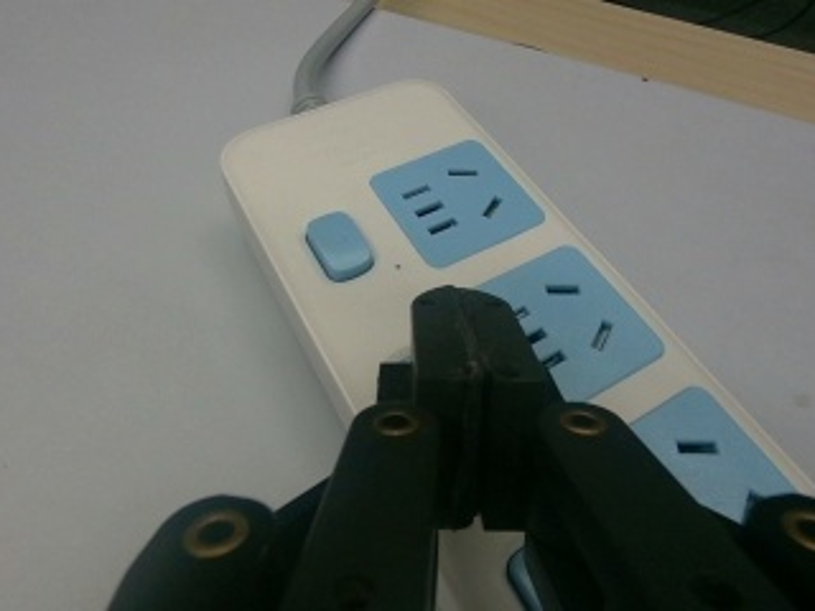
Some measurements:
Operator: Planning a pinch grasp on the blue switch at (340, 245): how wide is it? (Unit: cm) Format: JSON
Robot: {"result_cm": 1.2}
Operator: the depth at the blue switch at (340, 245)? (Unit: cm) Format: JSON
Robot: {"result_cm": 12.8}
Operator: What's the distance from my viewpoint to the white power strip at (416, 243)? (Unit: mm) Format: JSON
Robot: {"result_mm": 131}
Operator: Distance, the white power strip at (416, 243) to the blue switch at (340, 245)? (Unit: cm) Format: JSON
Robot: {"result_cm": 1.8}
